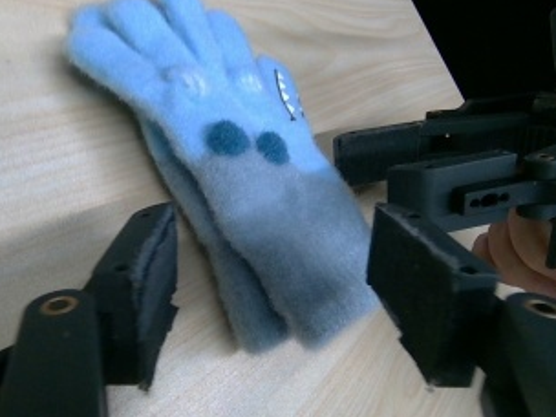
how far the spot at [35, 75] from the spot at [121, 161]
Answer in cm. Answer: 3.4 centimeters
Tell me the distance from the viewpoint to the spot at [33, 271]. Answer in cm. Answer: 9.1 centimeters
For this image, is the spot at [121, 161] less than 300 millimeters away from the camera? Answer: yes
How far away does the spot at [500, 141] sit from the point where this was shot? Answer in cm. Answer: 18.5 centimeters
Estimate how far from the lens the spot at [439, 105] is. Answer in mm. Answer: 349 millimeters
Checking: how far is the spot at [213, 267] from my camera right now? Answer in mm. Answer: 129 millimeters
